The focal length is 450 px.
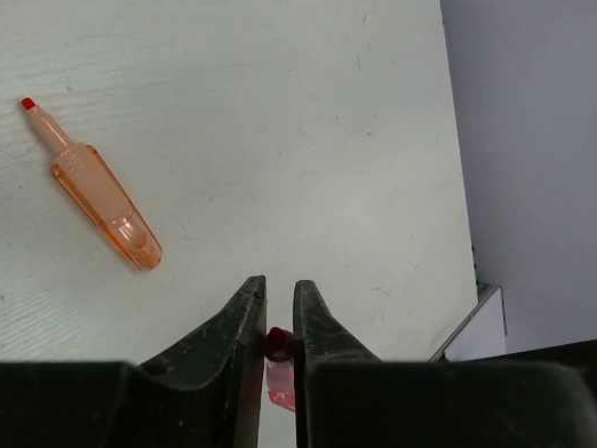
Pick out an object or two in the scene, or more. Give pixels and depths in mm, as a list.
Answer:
- orange marker (95, 189): 255 mm

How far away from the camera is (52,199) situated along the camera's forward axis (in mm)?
249

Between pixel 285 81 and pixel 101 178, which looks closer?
pixel 101 178

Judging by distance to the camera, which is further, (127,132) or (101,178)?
(127,132)

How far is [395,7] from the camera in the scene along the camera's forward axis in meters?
0.48

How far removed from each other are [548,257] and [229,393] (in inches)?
26.52

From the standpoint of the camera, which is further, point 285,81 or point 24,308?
point 285,81

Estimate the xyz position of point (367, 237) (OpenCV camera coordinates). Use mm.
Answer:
(71, 14, 463)

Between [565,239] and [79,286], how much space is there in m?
0.61

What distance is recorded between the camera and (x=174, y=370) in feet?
0.24

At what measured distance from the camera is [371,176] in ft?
1.52

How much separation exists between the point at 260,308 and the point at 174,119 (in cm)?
21.4

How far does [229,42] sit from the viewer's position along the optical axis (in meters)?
0.33

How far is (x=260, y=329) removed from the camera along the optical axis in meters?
0.12

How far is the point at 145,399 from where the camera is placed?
43 mm

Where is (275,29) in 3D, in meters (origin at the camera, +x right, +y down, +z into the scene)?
(-0.019, -0.156, 0.363)

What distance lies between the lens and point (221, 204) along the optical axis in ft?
1.09

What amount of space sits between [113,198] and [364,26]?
1.011 ft
